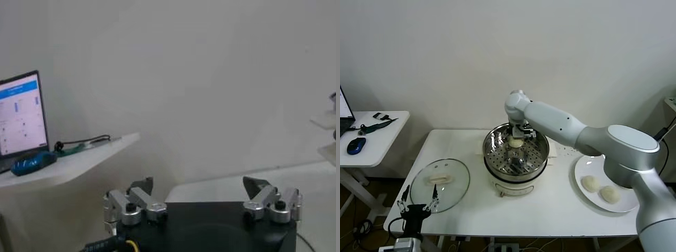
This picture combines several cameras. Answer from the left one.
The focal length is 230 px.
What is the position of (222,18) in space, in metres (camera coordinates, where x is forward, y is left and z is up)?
(0.649, -0.160, 0.313)

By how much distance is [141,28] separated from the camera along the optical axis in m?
0.72

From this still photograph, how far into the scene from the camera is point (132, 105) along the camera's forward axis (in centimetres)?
77.1

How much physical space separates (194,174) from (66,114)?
51.2 cm

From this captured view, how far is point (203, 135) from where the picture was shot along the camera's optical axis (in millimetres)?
724

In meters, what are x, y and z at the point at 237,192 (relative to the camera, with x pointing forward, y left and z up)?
(0.594, -0.187, -0.180)

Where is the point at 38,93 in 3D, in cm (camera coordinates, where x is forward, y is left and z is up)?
(70.7, 38.7, 9.7)

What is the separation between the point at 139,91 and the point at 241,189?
1.439 feet

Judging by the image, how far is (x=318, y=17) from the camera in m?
0.58

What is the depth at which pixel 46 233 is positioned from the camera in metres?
1.00

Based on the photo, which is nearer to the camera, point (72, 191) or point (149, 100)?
point (149, 100)

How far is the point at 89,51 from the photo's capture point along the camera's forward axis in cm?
77.8

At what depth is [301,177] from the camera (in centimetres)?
57.1

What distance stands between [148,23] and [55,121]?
49.1 centimetres

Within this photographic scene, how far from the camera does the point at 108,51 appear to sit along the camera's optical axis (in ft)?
2.49

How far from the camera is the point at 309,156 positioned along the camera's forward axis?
2.122ft

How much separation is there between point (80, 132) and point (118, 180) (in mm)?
222

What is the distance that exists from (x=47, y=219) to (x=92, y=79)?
63.9cm

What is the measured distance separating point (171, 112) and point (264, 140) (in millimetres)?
303

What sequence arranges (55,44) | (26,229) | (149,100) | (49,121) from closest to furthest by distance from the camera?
(149,100), (55,44), (49,121), (26,229)

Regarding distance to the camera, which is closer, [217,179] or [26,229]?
[217,179]

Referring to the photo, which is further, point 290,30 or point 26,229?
point 26,229

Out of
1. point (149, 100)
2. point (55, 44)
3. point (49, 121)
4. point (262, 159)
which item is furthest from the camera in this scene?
point (49, 121)
